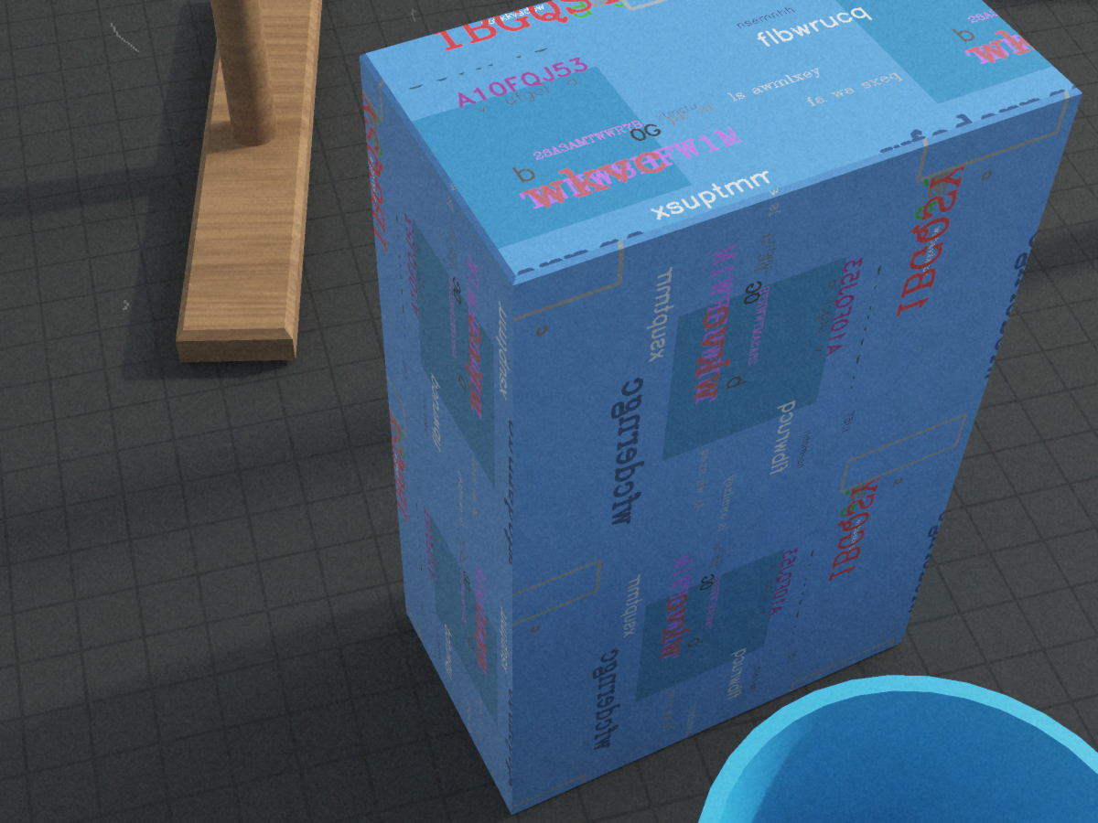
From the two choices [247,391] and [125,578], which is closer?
[125,578]

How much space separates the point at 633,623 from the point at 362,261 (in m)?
0.179

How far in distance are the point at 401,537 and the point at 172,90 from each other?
21.0 cm

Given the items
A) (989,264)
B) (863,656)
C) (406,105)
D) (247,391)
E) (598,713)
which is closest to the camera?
(406,105)

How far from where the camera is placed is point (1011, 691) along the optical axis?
0.379 meters

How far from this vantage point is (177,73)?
516mm

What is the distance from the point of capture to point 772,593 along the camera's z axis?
0.338m

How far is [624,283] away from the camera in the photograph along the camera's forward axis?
245 mm

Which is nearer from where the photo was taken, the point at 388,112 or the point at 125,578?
the point at 388,112

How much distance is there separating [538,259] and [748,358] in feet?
0.171

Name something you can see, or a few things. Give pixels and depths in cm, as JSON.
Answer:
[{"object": "box", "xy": [687, 344], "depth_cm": 26.3}]

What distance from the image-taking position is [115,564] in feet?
1.302

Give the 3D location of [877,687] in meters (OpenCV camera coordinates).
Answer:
(0.054, 0.045, 0.275)

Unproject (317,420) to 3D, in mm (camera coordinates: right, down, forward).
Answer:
(-59, 2, 427)

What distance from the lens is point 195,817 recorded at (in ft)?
1.165

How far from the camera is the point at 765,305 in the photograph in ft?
0.871

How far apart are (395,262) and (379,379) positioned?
0.488 ft

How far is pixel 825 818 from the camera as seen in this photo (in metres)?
0.296
